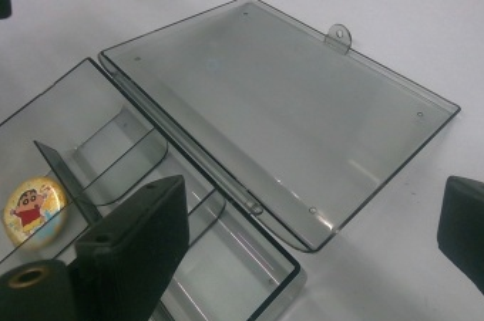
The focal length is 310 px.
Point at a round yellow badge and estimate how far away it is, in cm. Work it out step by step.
Location: (36, 202)
Endpoints: (28, 247), (39, 177)
Apparent size = √((39 - 28)² + (247 - 177)²) = 71 px
True size ≈ 4.3 cm
Depth = focal length × true size / apparent size = 310 × 4.3 / 71 = 18.8 cm
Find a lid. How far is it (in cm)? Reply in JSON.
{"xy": [301, 124], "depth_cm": 19.3}
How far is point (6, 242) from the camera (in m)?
0.197
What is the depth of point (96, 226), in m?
0.065
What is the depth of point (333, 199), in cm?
16.9
